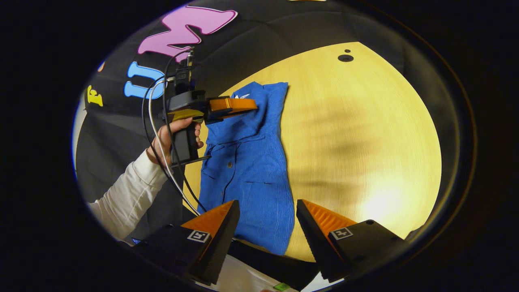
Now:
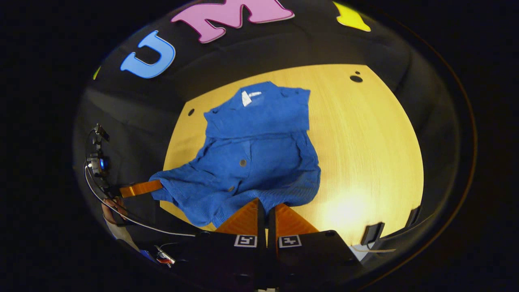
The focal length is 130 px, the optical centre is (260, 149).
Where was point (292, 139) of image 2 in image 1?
[265, 139]
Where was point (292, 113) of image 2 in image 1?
[267, 113]
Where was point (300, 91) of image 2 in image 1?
[280, 86]
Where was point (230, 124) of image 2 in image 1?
[223, 129]
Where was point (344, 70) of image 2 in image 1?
[331, 51]
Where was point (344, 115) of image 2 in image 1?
[326, 105]
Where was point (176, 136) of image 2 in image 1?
hidden
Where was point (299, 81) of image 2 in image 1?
[283, 75]
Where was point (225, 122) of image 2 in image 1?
[220, 128]
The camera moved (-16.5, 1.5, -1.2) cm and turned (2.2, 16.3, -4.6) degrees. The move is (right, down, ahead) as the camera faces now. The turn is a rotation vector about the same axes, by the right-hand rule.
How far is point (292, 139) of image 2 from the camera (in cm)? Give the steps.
In image 1: (265, 139)
Lens distortion: small
With the camera's turn undone = (265, 139) rotated by (-2.2, -16.3, 4.6) degrees = (228, 143)
Disparity in x = 228 − 292 = -64 px
Pixels from centre = 228 − 260 = -32 px
Depth = (focal length × move right − pixels from centre × move ahead) ÷ disparity = (130 × (-16.5) − (-32) × (-1.2)) ÷ (-64) = (-2145 − 38.4) ÷ (-64) = -2183.4 ÷ (-64) = 34.1 cm
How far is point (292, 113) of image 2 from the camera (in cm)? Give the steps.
In image 1: (267, 113)
Lens distortion: too large to triangulate
Depth by eye ≈ 36.1 cm
